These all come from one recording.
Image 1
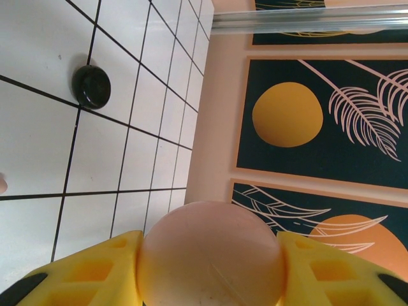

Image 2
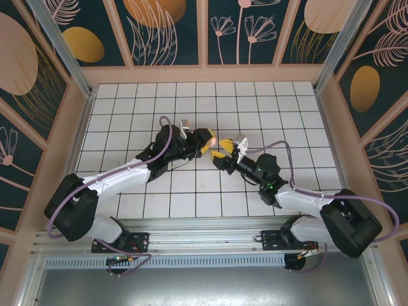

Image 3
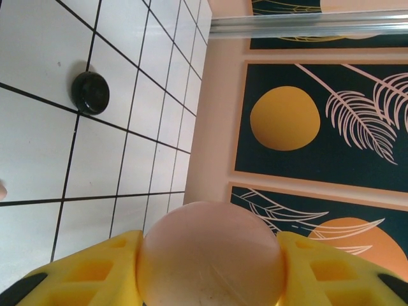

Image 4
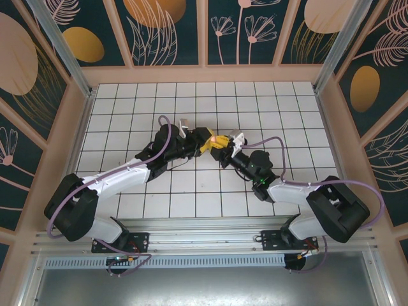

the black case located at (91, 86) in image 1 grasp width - 44 mm
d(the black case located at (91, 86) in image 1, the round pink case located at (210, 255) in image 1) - 257 mm
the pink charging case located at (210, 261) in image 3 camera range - 73 mm
